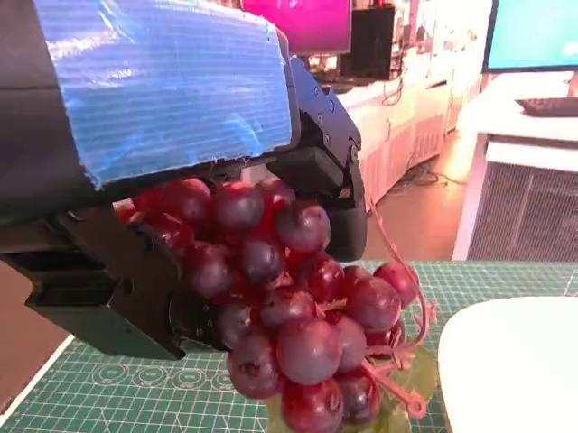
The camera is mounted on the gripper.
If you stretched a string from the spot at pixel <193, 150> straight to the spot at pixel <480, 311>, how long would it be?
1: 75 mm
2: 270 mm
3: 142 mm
2: 270 mm
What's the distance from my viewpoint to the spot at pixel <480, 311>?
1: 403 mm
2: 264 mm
2: 264 mm
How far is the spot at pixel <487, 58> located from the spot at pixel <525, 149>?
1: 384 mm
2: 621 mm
1: 384 mm
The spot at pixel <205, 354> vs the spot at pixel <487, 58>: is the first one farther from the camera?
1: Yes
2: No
2: No
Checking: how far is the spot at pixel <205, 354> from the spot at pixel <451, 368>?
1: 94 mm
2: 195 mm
2: 195 mm
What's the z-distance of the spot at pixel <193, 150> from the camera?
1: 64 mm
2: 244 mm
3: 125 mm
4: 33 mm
1: 64 mm
